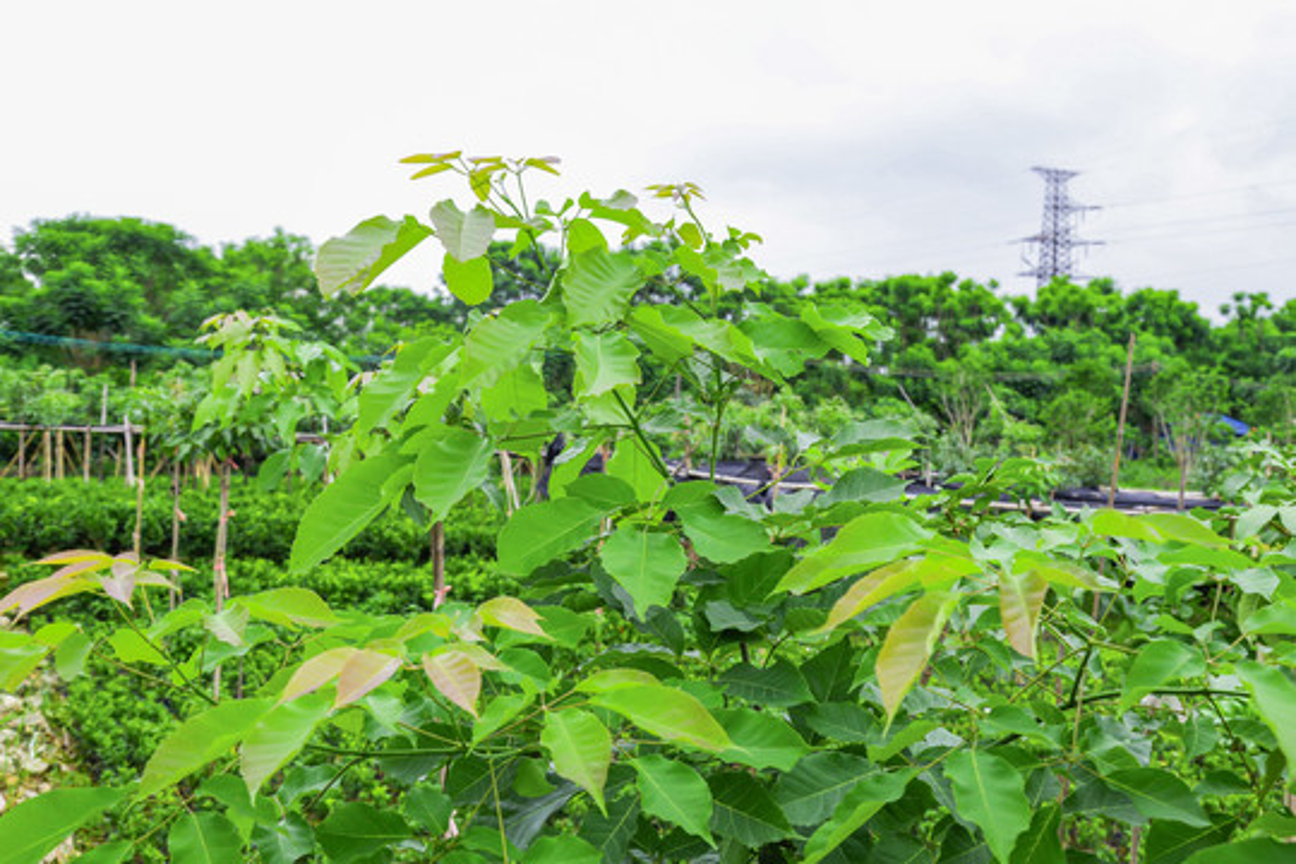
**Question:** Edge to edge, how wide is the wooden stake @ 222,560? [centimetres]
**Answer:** About 3.6 centimetres.

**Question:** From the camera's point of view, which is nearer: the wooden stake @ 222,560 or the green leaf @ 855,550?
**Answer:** That's the green leaf.

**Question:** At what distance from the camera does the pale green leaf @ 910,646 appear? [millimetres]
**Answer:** That's 1052 millimetres.

